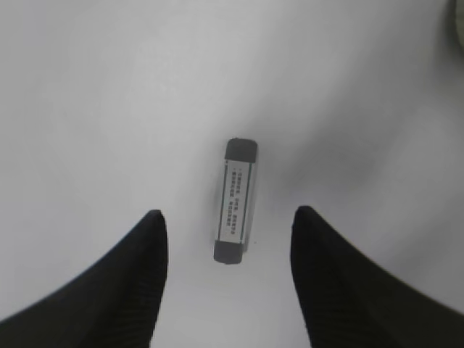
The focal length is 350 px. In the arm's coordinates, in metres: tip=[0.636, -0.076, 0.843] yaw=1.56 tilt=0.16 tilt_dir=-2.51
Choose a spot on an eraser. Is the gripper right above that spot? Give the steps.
Eraser: pixel (237, 199)
Where the gripper would land: (239, 176)
Error right in the picture ≈ -0.001 m
Error up in the picture ≈ -0.012 m
Picture right, in the arm's axes = (cos(yaw), sin(yaw)) = (cos(1.56), sin(1.56)) = (0.011, 1.000)
Picture up, in the arm's axes = (-sin(yaw), cos(yaw)) = (-1.000, 0.011)
Move = error right × picture right + error up × picture up = -0.001 × (0.011, 1.000) + (-0.012) × (-1.000, 0.011) = (0.012, -0.001) m
New position = tip + move = (0.636, -0.076) + (0.012, -0.001) = (0.648, -0.077) m
Distance to move = √(0.012² + (-0.001)²) = 0.012 m
Lined up (within 0.02 m)? 0.012 < 0.02, so yes
